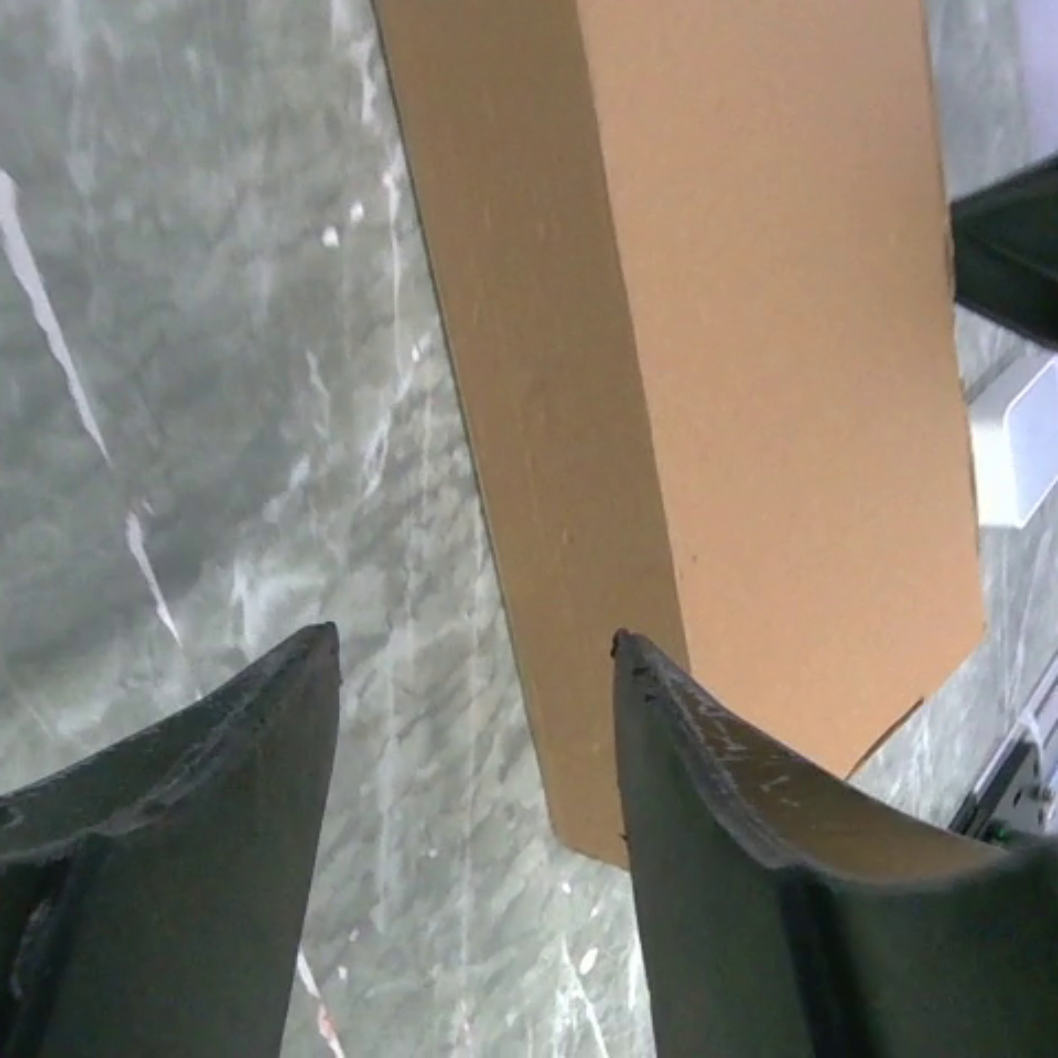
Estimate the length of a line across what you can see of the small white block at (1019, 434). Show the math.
Actual size ≈ 9.6 cm
Endpoints: (1014, 360), (1025, 523)
Size in pixels = √((1025 − 1014)² + (523 − 360)²) = 163 px
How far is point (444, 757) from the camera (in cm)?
25.3
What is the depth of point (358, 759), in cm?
23.4
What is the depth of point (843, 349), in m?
0.271
